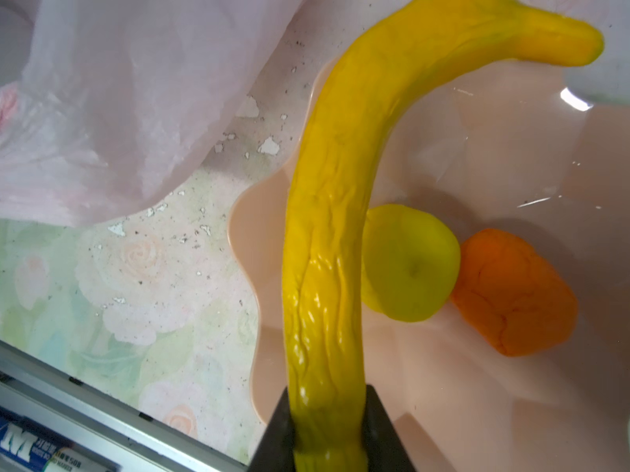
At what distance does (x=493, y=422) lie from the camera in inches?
6.46

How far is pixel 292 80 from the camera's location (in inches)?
8.48

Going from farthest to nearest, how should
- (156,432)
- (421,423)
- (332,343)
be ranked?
1. (156,432)
2. (421,423)
3. (332,343)

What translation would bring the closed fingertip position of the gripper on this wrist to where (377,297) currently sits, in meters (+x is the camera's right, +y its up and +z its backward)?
(0.030, 0.023, -0.043)

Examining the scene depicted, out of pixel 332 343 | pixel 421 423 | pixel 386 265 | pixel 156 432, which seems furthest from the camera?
pixel 156 432

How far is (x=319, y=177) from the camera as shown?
0.076m

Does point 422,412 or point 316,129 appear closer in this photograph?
point 316,129

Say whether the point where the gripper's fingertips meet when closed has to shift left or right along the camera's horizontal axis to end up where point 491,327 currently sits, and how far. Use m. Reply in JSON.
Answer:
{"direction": "right", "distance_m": 0.090}

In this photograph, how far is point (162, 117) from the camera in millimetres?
134

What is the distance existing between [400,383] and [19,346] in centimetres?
31.7

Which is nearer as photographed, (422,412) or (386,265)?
(386,265)

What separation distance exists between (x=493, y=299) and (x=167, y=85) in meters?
0.191

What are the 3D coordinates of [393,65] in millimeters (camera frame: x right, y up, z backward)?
(24, 49, -82)

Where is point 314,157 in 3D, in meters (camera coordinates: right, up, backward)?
(0.000, 0.021, -0.077)

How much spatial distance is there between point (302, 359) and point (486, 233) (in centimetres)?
13.2

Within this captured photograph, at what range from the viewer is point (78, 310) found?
227 mm

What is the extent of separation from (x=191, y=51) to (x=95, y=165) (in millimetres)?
69

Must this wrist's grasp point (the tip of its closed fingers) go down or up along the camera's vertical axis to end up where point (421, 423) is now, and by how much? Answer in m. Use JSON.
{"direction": "down", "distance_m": 0.062}

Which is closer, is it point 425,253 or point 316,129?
point 316,129

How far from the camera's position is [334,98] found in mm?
79

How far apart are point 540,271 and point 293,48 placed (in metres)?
0.221

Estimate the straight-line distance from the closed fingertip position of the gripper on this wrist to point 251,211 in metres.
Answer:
0.095

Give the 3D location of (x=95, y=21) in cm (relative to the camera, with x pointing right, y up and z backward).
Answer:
(-8.6, 7.9, -10.9)

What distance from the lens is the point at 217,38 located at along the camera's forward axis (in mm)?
141

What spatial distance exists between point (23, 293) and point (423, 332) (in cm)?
33.3

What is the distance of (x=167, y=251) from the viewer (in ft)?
0.725

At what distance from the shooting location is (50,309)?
0.754ft
